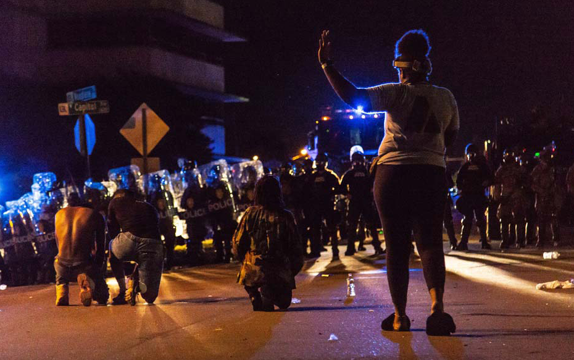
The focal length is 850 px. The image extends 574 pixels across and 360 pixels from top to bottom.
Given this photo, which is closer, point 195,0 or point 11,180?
point 11,180

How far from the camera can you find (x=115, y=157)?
4206 centimetres

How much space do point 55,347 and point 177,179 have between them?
13679mm

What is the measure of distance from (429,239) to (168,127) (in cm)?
1042

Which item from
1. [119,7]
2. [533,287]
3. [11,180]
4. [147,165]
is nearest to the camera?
[533,287]

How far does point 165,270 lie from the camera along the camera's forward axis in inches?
663

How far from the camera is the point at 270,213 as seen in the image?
348 inches

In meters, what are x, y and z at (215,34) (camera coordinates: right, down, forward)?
(-4.14, -8.39, 49.13)

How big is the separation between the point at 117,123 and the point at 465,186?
29.4 m

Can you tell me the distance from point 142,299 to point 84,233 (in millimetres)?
1120

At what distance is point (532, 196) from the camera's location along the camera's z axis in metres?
16.3

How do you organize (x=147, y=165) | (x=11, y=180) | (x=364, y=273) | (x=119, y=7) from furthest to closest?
(x=119, y=7), (x=11, y=180), (x=147, y=165), (x=364, y=273)

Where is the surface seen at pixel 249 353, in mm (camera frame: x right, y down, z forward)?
(-264, 1208, 5941)

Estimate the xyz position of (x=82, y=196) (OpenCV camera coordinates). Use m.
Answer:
(-4.15, 0.33, 17.31)

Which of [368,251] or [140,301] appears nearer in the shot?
[140,301]

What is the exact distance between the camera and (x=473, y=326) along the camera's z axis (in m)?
6.67

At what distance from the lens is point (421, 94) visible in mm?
6137

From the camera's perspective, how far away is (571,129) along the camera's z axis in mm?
32939

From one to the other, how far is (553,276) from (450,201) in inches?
368

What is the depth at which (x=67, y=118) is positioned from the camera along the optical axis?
41.6 m

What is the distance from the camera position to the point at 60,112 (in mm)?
16470

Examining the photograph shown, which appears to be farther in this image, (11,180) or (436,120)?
(11,180)

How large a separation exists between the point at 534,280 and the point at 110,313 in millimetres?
4961
